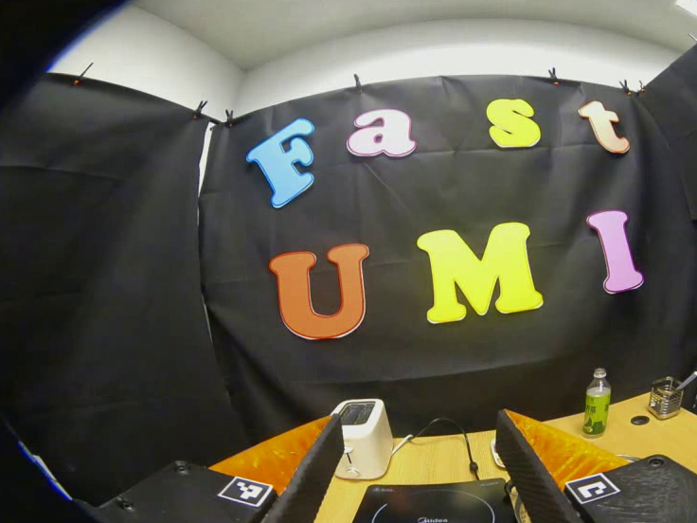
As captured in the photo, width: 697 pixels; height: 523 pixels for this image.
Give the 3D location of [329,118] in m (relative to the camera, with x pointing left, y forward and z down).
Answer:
(0.096, 0.947, -0.557)

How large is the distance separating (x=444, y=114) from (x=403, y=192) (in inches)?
13.97

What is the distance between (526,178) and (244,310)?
98.9 cm

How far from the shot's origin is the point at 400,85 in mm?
907

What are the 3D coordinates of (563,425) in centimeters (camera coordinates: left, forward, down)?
(-51.9, 51.0, 47.4)

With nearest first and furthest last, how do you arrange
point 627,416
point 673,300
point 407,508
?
point 407,508, point 627,416, point 673,300

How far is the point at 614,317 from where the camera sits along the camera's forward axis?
634 millimetres

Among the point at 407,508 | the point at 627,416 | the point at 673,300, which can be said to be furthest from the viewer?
the point at 673,300

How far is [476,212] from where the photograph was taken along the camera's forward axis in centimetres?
79.8

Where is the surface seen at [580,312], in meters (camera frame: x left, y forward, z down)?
(-0.666, 0.680, 0.159)

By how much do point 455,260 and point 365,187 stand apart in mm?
361

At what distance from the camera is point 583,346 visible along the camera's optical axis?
668 millimetres

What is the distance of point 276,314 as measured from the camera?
0.903m

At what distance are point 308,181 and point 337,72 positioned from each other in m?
0.618

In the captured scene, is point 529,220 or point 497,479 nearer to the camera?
point 497,479

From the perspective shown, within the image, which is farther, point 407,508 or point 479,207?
point 479,207

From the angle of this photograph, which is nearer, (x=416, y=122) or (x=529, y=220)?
(x=529, y=220)

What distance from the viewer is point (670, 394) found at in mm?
301

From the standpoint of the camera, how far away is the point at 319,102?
97.0 centimetres

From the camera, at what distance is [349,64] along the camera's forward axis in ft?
3.400

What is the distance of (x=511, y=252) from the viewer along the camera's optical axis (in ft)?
2.498

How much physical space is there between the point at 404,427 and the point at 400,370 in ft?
0.697

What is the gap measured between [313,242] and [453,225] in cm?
40.8
